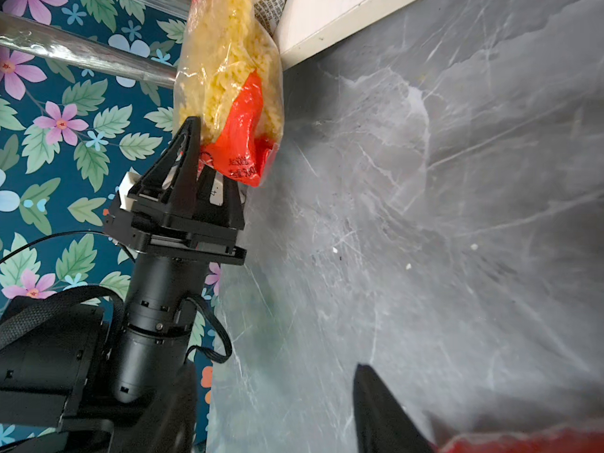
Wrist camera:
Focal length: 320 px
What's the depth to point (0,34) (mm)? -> It's roughly 286mm from the lens.
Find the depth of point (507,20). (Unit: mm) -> Approximately 152mm.
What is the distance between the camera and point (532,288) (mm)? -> 140mm or so.
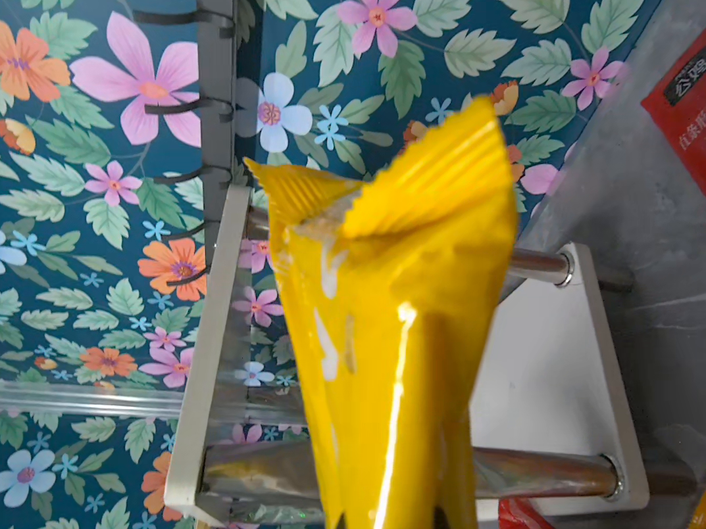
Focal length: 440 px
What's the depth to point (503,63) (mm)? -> It's roughly 461mm from the lens.
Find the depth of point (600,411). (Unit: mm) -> Approximately 309mm.
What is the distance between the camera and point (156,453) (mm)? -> 844mm or so.
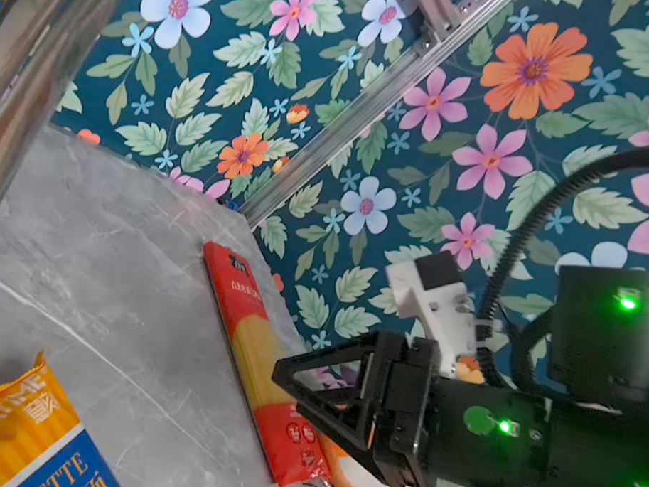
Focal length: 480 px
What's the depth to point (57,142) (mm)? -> It's roughly 489mm from the lens.
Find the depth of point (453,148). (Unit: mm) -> Approximately 750mm.
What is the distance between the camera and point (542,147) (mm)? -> 701mm or so.
